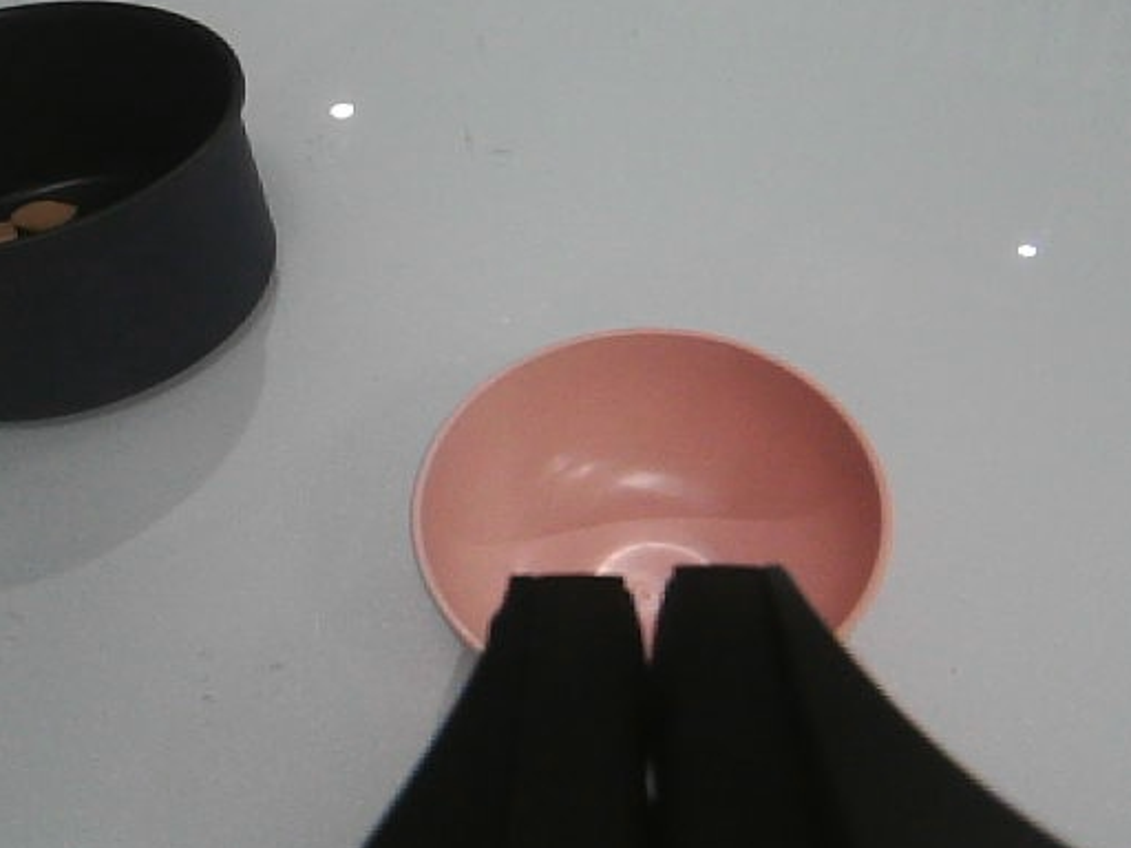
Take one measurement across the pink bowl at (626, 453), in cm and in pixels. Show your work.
Physical span ≈ 14.9 cm
Opposite edges: (416, 493), (882, 476)
Apparent span = √((882 - 416)² + (493 - 476)²) = 466 px
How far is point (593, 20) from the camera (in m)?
0.64
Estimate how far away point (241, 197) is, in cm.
43.2
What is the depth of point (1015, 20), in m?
0.63
